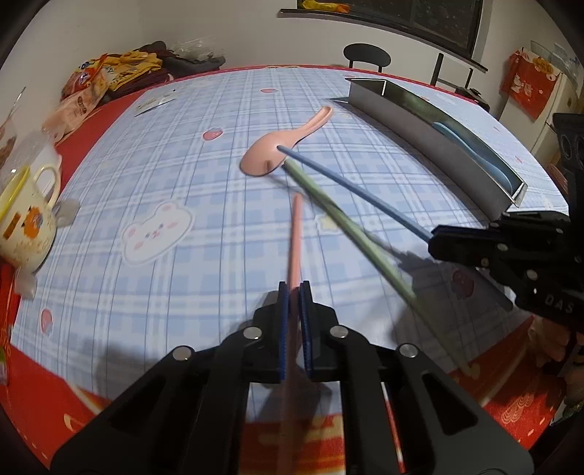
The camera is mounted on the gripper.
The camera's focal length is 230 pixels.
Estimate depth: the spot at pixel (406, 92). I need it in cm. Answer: about 27.5 cm
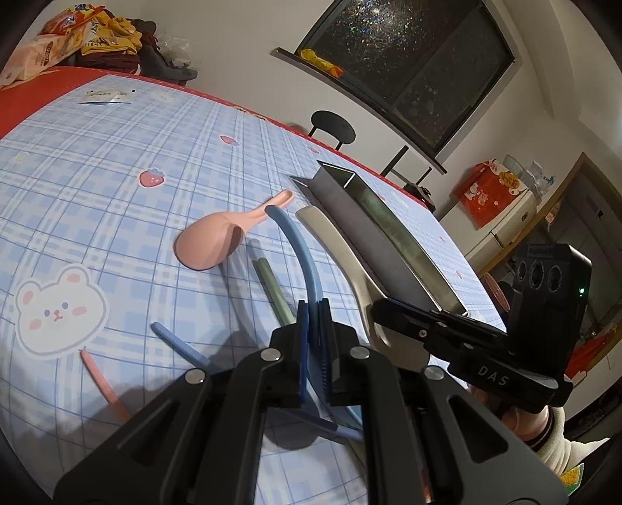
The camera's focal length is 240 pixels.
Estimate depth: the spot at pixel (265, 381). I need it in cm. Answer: about 6.9 cm
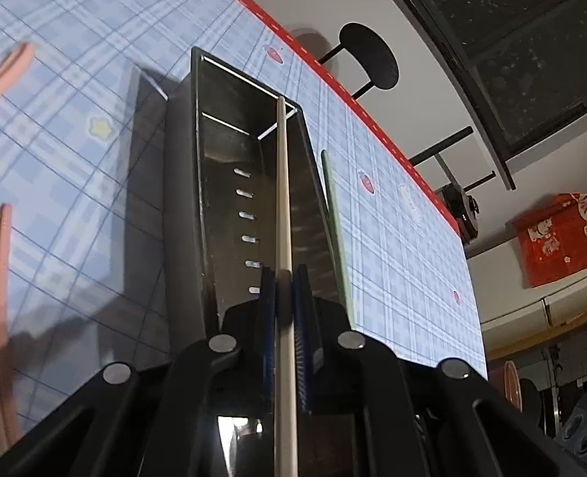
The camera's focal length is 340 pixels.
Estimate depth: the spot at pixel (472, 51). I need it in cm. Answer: about 111.5 cm
